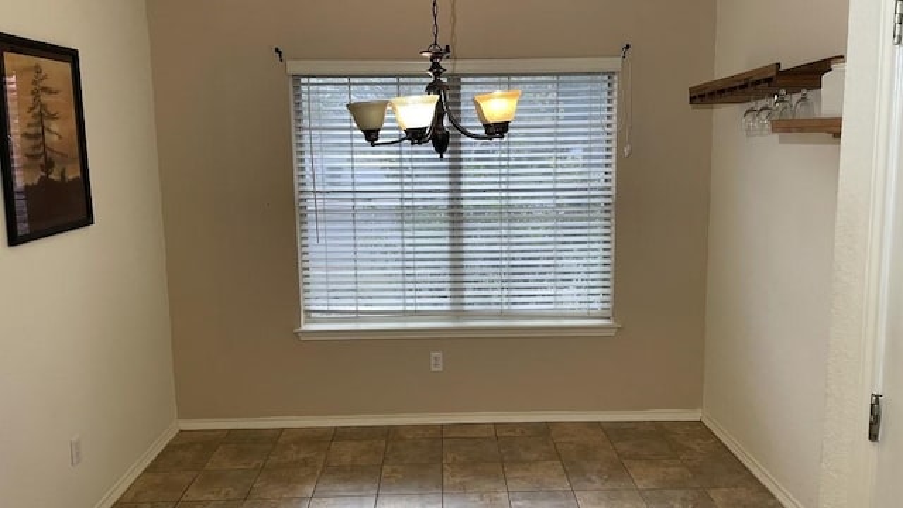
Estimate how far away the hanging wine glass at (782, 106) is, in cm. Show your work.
Edges: (781, 89), (781, 118)
Real size ≈ 12.7 cm
Apparent size = 118 - 89 = 29 px
Focal length ≈ 700 px
Depth = focal length · real size / apparent size = 700 · 12.7 / 29 = 306.6 cm
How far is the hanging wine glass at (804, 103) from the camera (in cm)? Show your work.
Edges: (804, 91), (804, 118)
Real size ≈ 11.1 cm
Apparent size = 118 - 91 = 27 px
Depth = focal length · real size / apparent size = 700 · 11.1 / 27 = 287.8 cm
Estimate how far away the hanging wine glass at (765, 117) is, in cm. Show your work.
Edges: (766, 99), (760, 135)
Real size ≈ 17.0 cm
Apparent size = √((766 - 760)² + (135 - 99)²) = 36 px
Depth = focal length · real size / apparent size = 700 · 17.0 / 36 = 330.6 cm
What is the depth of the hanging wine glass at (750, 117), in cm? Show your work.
Edges: (752, 102), (746, 136)
Real size ≈ 16.6 cm
Apparent size = √((752 - 746)² + (136 - 102)²) = 35 px
Depth = focal length · real size / apparent size = 700 · 16.6 / 35 = 332.0 cm
